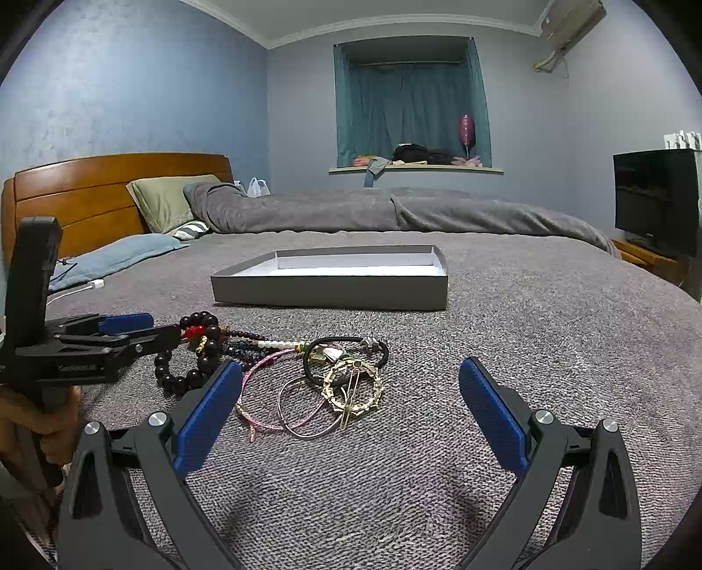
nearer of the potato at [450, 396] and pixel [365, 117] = No potato visible
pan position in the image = No pan in this image
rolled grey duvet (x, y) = [351, 215]
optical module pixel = Can't see any optical module
